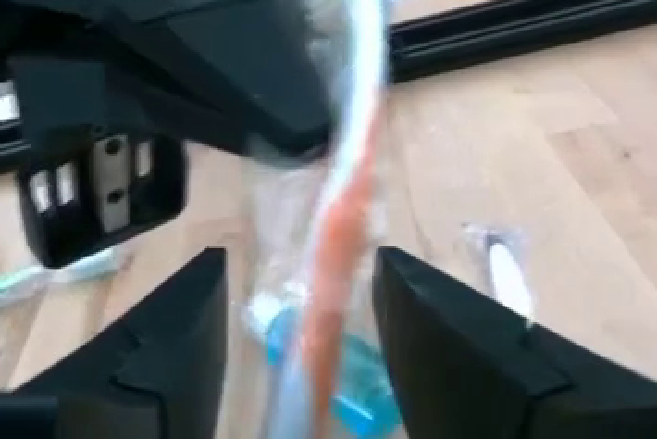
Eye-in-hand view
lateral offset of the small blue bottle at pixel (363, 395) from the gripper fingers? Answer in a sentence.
The lateral move that lines the hand up with the small blue bottle at pixel (363, 395) is 0.039 metres right.
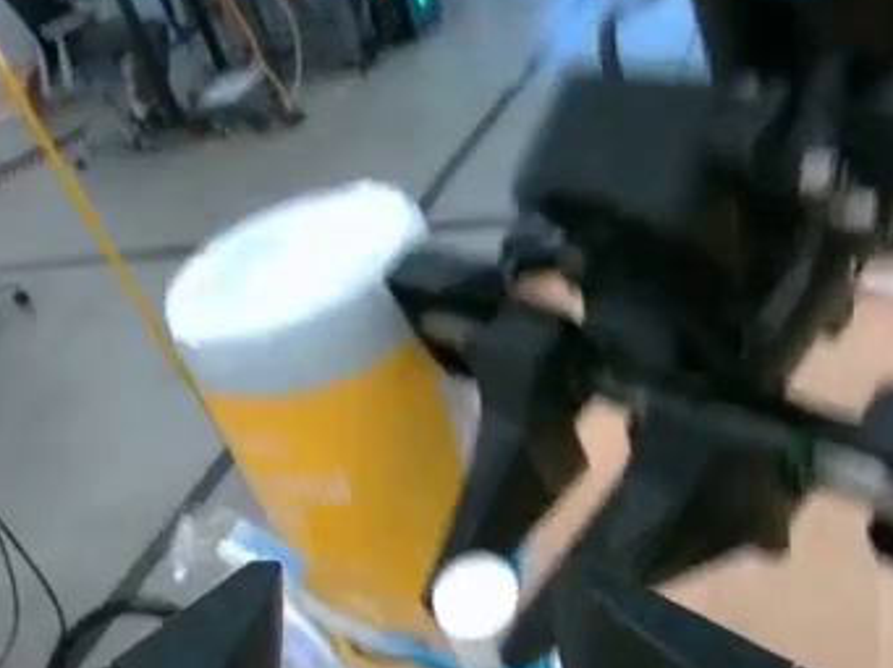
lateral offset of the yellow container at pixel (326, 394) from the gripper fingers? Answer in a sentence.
The lateral move that lines the hand up with the yellow container at pixel (326, 394) is 0.015 metres left.
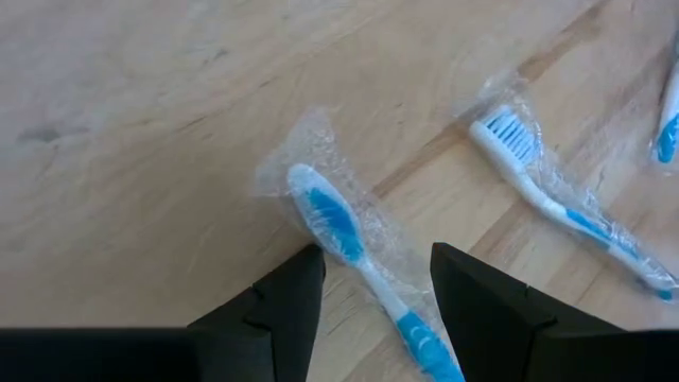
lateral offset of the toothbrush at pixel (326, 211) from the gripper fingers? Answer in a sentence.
The lateral move that lines the hand up with the toothbrush at pixel (326, 211) is 0.015 metres left.
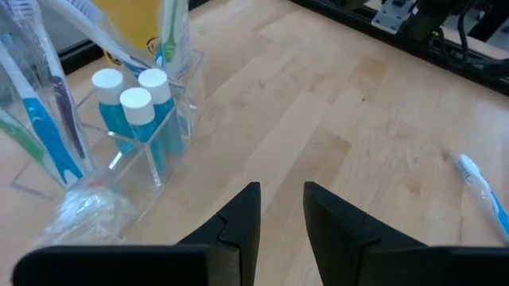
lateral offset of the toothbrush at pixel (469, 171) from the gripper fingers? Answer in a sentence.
The lateral move that lines the hand up with the toothbrush at pixel (469, 171) is 0.249 metres right.
